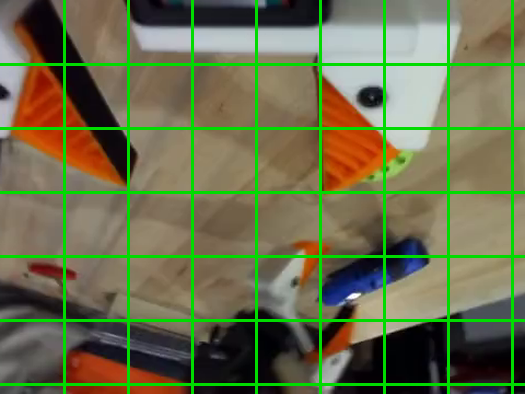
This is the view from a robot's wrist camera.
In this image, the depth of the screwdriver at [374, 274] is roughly 21.2 inches.
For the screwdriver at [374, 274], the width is 1.8 inches.
